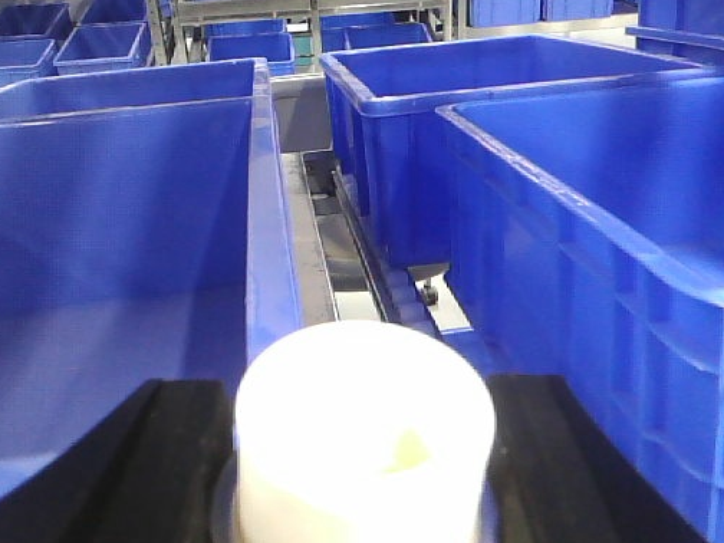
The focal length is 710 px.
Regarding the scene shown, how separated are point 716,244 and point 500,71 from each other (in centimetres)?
43.9

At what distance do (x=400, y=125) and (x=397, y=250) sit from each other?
0.120 m

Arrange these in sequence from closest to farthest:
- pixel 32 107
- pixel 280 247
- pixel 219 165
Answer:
1. pixel 280 247
2. pixel 219 165
3. pixel 32 107

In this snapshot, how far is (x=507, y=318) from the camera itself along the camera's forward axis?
49.7 cm

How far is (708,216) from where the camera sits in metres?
0.674

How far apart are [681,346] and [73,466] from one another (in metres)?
0.247

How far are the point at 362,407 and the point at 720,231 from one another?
2.221 ft

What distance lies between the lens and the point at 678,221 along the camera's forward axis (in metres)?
0.670

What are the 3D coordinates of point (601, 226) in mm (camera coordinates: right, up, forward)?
(109, 21, 330)

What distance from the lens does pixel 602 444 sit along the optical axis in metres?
0.096

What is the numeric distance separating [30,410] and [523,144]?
438 mm

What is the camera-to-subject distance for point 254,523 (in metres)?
0.089

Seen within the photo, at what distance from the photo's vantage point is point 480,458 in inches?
3.59

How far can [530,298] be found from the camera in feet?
1.444

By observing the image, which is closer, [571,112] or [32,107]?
[571,112]

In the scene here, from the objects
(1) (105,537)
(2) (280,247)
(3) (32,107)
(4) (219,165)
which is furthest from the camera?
(3) (32,107)

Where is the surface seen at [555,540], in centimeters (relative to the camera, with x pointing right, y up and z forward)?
(2.0, -2.8, 7.8)

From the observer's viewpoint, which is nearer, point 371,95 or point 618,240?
point 618,240

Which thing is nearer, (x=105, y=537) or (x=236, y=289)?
(x=105, y=537)

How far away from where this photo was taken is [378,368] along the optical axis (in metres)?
0.102

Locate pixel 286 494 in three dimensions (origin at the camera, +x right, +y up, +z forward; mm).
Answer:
(-9, -26, 84)

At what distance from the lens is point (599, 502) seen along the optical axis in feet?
0.277

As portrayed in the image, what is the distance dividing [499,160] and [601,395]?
0.161 meters
